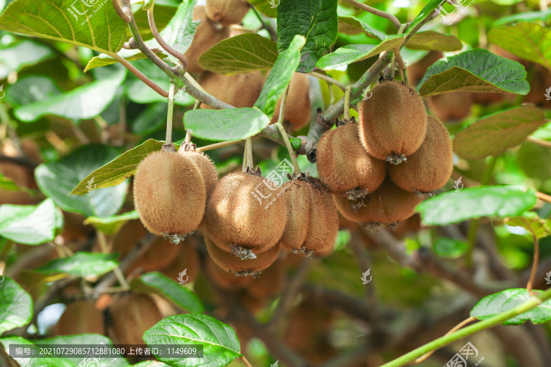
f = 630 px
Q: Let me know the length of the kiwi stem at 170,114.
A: 3.8 centimeters
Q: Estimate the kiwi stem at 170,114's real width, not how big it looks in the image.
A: 0.3 centimeters
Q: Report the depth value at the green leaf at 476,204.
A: 41.2 centimeters
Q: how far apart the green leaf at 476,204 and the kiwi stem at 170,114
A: 20.6 centimeters
